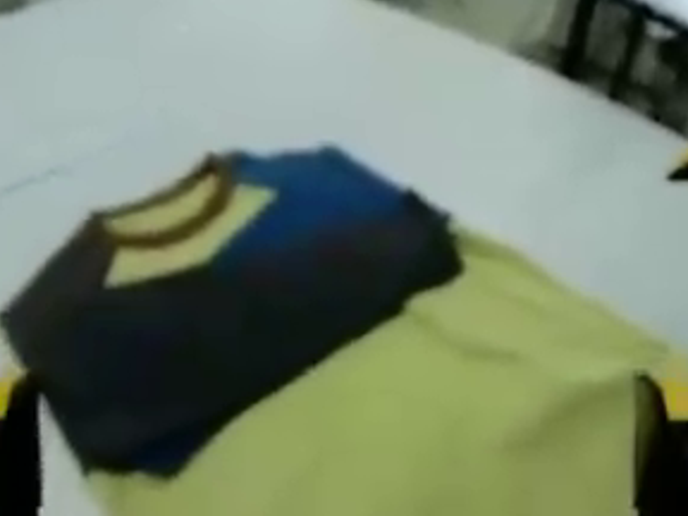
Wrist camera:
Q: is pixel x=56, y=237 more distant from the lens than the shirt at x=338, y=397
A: Yes.
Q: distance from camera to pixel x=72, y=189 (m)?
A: 0.411m.
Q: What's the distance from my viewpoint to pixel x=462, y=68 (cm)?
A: 64.3cm.
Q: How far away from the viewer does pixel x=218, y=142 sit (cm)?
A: 48.0cm.
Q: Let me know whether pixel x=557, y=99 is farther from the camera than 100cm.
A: No.
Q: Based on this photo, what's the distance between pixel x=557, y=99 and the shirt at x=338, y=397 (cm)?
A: 50.1cm.
